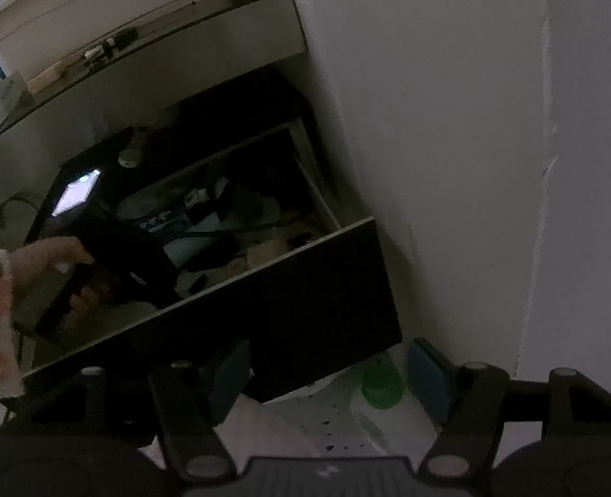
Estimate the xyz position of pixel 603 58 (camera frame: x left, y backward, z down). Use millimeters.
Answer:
(-103, -103, -67)

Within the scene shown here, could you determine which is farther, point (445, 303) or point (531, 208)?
point (445, 303)

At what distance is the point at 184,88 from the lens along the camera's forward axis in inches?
15.19

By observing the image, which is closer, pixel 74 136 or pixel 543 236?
pixel 543 236

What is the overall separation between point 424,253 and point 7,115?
1.654ft

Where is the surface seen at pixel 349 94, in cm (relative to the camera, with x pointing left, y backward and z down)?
(-3.7, -33.5, -13.3)

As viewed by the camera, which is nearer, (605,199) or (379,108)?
(605,199)

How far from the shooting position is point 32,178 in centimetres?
36.9

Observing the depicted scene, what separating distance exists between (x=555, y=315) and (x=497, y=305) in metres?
0.04

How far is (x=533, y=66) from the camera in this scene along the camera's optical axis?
0.11 metres

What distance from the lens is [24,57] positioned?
429mm

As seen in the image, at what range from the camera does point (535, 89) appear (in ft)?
0.39

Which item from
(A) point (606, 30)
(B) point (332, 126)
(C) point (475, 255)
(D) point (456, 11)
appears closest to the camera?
(A) point (606, 30)

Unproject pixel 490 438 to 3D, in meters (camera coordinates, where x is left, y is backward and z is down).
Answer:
(-0.031, -0.059, 0.032)

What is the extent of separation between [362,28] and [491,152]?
5.31 inches

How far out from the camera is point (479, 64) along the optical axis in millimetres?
144

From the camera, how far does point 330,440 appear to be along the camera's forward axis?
0.60m

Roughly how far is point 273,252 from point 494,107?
38.0cm

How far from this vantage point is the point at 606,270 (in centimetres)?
17.9

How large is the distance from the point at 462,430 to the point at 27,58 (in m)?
0.64

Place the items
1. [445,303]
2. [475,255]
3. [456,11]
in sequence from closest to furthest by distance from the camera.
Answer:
[456,11], [475,255], [445,303]

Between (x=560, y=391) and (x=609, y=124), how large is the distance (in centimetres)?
11.3

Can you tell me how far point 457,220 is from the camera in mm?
233
